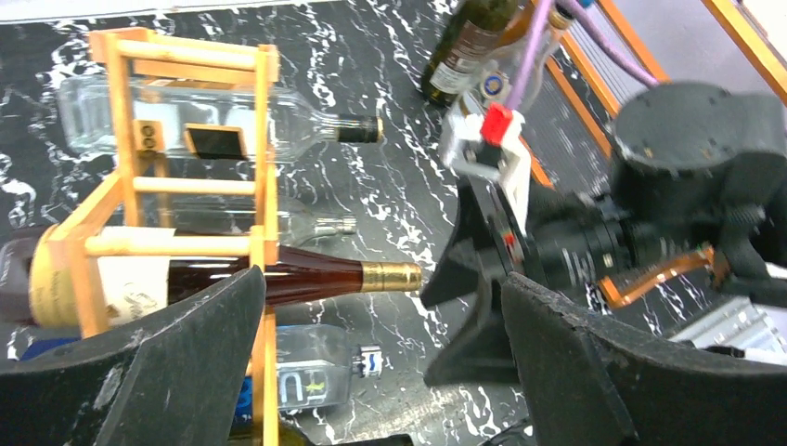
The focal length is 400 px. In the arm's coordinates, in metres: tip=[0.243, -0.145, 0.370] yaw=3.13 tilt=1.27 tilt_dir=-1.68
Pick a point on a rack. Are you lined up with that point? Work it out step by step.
Rack: at (160, 56)
Spot straight below the gripper: (302, 342)
Gap right in the picture ≈ -0.135 m
Gap up in the picture ≈ 0.189 m
Picture right, in the arm's axes = (cos(yaw), sin(yaw)) = (cos(3.13), sin(3.13)) = (-1.000, 0.012)
Picture up, in the arm's axes = (-sin(yaw), cos(yaw)) = (-0.012, -1.000)
Move = gap right × picture right + gap up × picture up = -0.135 × (-1.000, 0.012) + 0.189 × (-0.012, -1.000) = (0.133, -0.191) m
Goal = tip + move = (0.243, -0.145) + (0.133, -0.191) = (0.376, -0.336) m
Length of the move = √(0.133² + (-0.191)²) = 0.233 m
Lined up (within 0.02 m)? 0.233 ≥ 0.02, so no
